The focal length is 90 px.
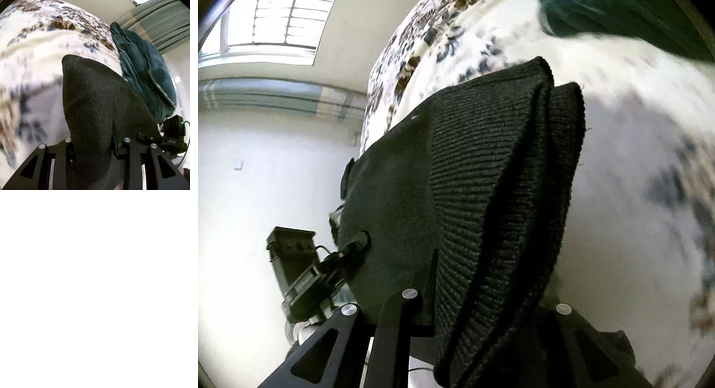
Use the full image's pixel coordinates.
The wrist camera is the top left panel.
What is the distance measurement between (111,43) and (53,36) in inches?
15.62

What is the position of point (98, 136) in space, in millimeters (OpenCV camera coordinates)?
(4, 37, 75)

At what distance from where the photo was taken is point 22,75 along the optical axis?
0.504ft

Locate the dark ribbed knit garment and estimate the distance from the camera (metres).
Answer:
[90,105], 0.085 metres

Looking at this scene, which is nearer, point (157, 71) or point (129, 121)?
point (129, 121)

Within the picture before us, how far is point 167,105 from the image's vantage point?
18.42 inches

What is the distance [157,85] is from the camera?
14.83 inches

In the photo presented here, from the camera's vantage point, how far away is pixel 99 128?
0.078m

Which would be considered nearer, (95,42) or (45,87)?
(45,87)

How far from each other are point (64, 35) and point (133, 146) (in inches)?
15.47

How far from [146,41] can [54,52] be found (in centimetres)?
78.6

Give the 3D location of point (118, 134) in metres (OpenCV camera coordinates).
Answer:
(0.025, 0.041, 0.084)

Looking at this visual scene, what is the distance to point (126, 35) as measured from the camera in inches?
22.14

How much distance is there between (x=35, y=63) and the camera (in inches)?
7.30

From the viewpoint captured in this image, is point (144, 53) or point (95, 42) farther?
point (144, 53)

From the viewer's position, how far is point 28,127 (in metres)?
0.139

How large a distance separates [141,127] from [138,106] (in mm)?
52

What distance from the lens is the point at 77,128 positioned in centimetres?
7.9

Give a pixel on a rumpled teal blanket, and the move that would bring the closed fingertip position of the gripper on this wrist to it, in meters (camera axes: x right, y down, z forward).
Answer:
(142, 70), offset (0.280, -0.190, 0.335)
